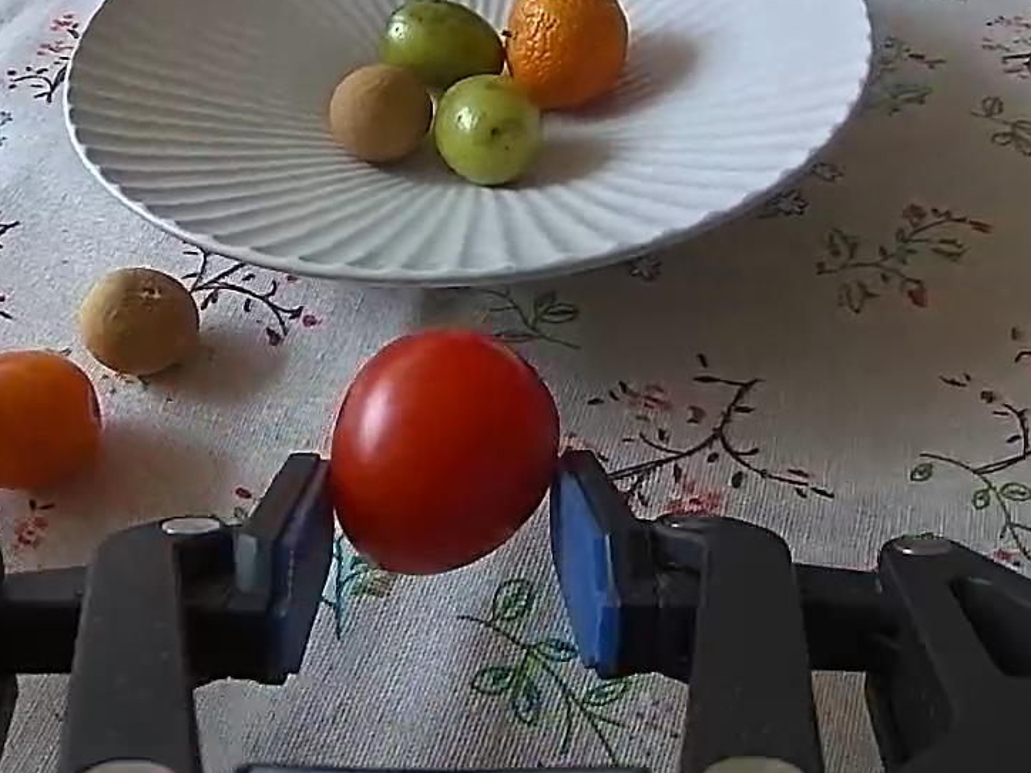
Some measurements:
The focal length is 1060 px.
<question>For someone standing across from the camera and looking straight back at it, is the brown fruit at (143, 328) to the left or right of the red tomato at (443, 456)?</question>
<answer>right</answer>
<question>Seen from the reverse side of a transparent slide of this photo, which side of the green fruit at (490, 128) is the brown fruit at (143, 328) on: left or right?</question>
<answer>right</answer>
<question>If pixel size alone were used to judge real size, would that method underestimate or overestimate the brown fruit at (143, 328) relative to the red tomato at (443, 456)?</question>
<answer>underestimate</answer>
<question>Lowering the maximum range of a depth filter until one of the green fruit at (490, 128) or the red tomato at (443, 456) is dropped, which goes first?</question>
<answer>the green fruit</answer>
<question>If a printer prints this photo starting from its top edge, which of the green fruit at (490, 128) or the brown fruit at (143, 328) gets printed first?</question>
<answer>the green fruit</answer>
